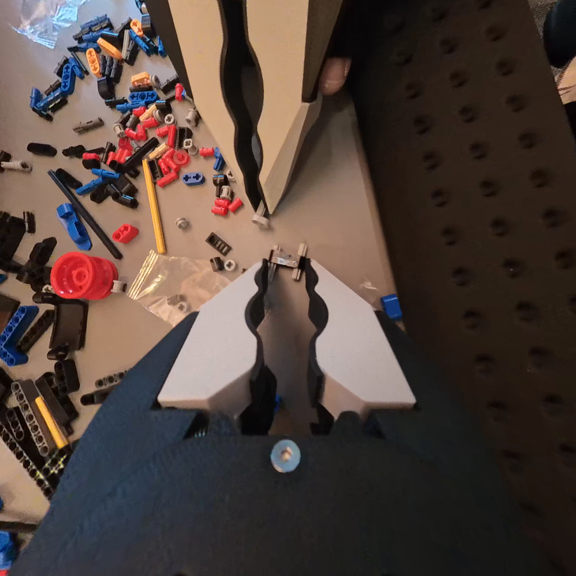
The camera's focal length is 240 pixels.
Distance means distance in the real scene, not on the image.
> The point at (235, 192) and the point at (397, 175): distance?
0.104 m
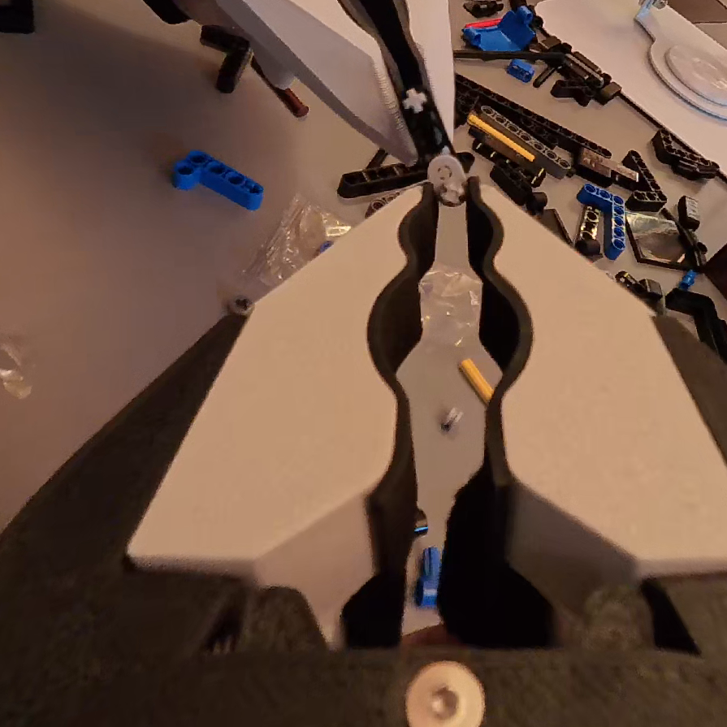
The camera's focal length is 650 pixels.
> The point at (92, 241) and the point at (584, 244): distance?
0.193 m
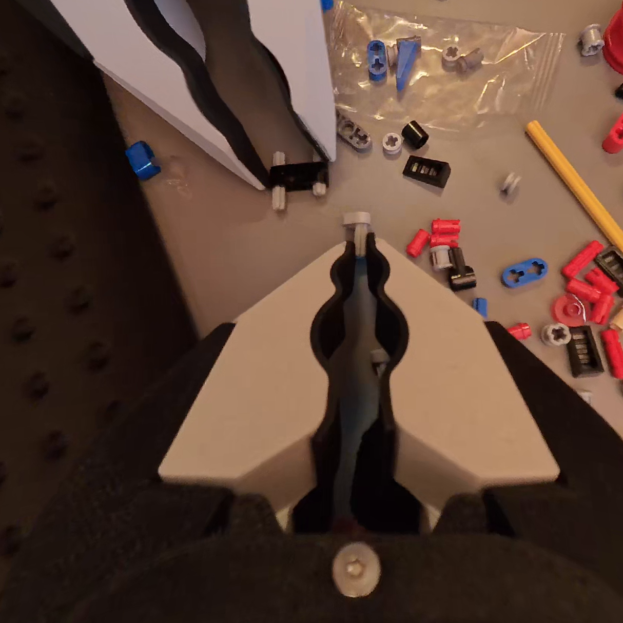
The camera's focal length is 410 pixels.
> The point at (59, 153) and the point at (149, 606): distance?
0.171 m
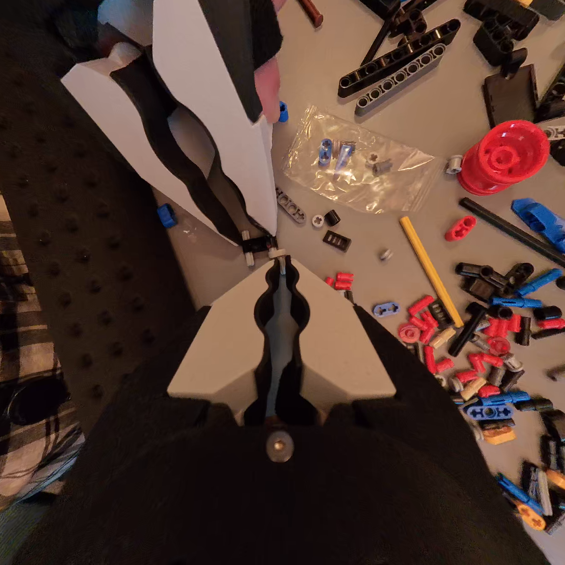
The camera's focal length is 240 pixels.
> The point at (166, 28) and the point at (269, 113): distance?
0.046 m
